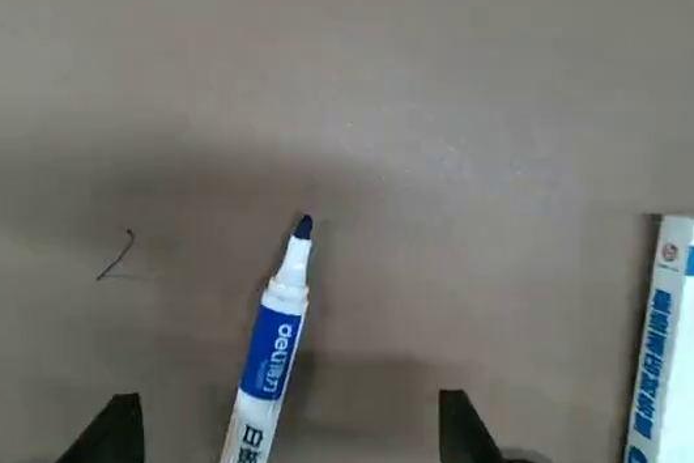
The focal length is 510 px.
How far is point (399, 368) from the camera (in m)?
0.168
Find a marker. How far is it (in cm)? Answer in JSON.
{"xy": [279, 323], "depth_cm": 15.5}
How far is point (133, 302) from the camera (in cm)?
16.6
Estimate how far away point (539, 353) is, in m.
0.168
